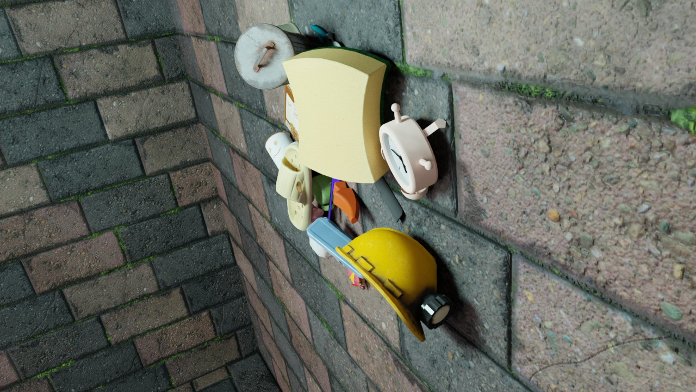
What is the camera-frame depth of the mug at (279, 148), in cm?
151.3
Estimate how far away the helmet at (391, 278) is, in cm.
98.4
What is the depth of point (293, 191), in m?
1.281
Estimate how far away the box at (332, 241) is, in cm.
126.7
